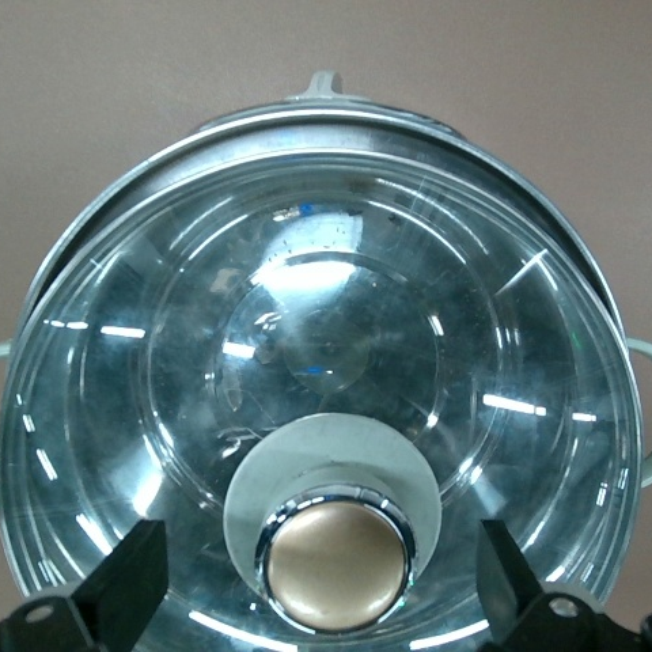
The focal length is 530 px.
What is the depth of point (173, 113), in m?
0.30
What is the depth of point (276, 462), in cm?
15.8
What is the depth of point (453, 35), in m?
0.30
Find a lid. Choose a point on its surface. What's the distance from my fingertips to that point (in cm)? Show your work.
Where the fingertips would meet: pixel (323, 531), depth: about 16.4 cm
Lid: pixel (299, 279), depth: about 19.9 cm
Forward = object depth - fingertip depth = 19.9 - 16.4 = 3.5 cm
Right of the fingertips: about -1.1 cm
Down from the fingertips: about -8.2 cm
Total distance = sqrt(forward^2 + right^2 + down^2) = sqrt(3.5^2 + (-1.1)^2 + (-8.2)^2) = 9.0 cm
